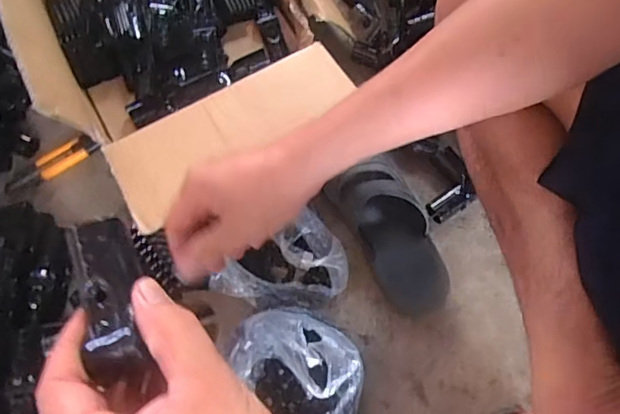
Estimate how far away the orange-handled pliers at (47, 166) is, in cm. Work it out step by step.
Edges: (5, 189), (97, 141)
Real size across the line of sight ≈ 14.7 cm
Apparent size = sqrt((97 - 5)^2 + (189 - 141)^2) = 104 px
Focal length ≈ 520 px
Depth = focal length * real size / apparent size = 520 * 14.7 / 104 = 73.5 cm
